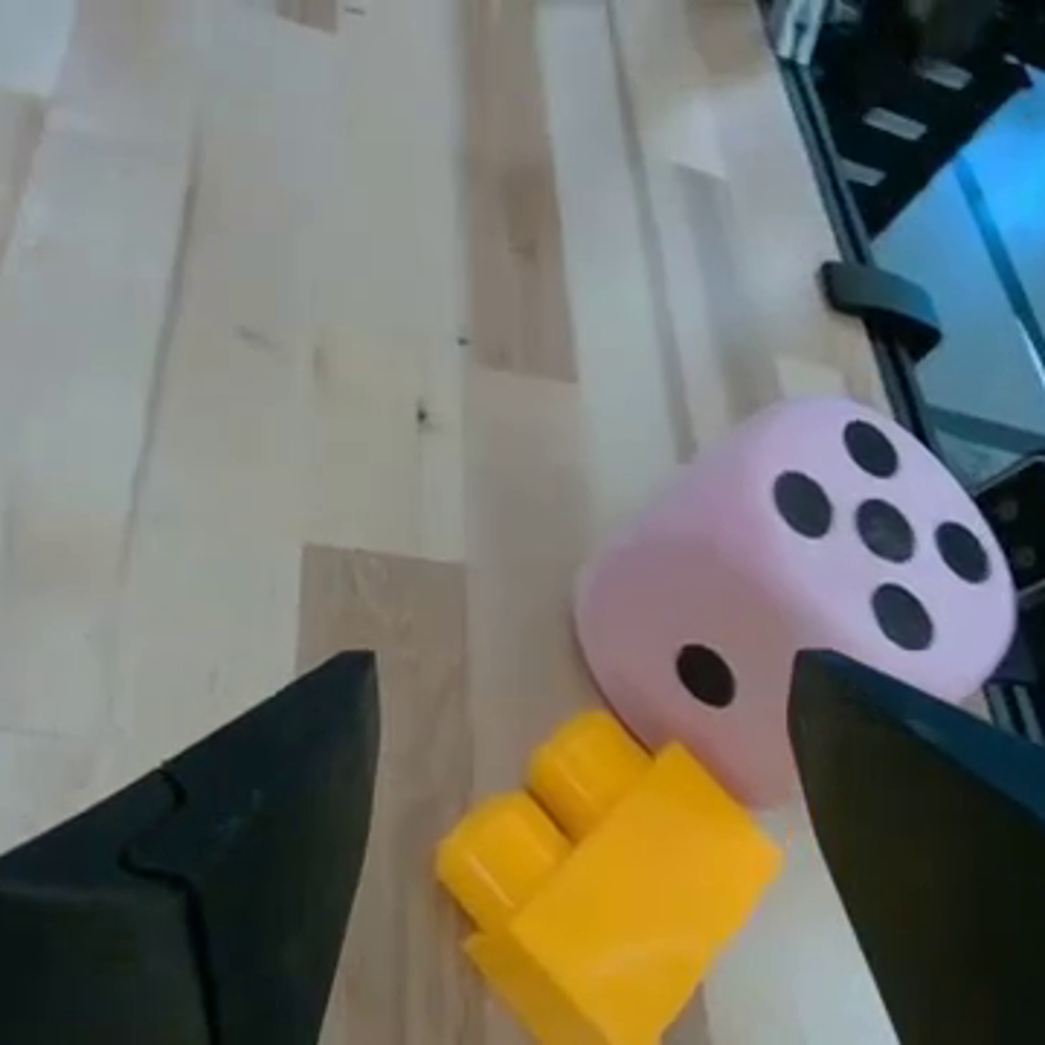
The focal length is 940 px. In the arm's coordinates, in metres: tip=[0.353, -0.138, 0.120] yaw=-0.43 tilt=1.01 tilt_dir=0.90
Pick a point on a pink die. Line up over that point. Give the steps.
Pink die: pixel (814, 547)
Spot straight below the gripper: (355, 932)
Offset right in the picture ≈ 0.077 m
Offset up in the picture ≈ 0.069 m
Picture right, in the arm's axes = (cos(yaw), sin(yaw)) = (cos(-0.43), sin(-0.43)) = (0.909, -0.417)
Picture up, in the arm's axes = (-sin(yaw), cos(yaw)) = (0.417, 0.909)
Move = offset right × picture right + offset up × picture up = 0.077 × (0.909, -0.417) + 0.069 × (0.417, 0.909) = (0.099, 0.031) m
New position = tip + move = (0.353, -0.138) + (0.099, 0.031) = (0.452, -0.107) m
Distance to move = √(0.099² + 0.031²) = 0.104 m
Lined up before the move (within 0.02 m)? 0.104 ≥ 0.02, so no
